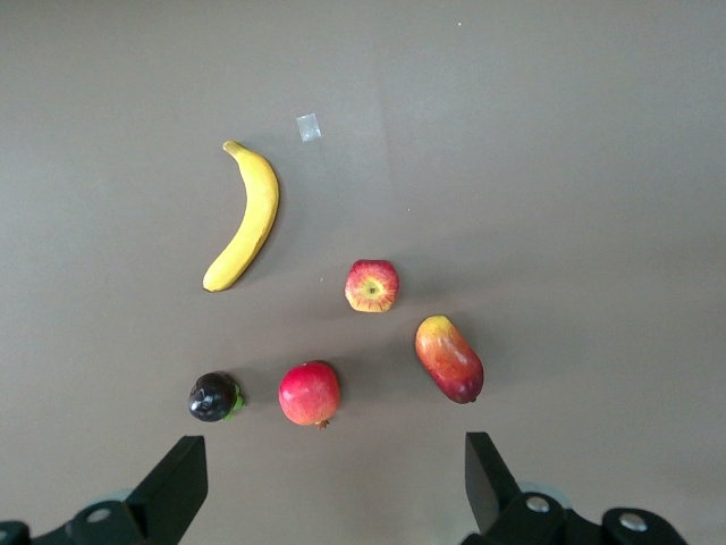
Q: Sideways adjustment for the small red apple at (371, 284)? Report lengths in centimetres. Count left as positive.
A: -1.5
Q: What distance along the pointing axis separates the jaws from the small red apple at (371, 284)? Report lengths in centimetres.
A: 35.6
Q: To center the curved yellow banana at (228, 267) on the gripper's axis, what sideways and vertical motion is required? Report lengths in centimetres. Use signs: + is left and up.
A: (+16.1, +4.1)
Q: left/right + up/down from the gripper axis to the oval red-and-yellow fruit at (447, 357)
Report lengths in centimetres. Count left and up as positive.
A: (-10.9, -6.8)
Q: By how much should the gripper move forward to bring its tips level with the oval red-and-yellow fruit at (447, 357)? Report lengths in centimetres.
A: 37.2
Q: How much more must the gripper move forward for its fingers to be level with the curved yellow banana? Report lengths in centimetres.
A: 38.3
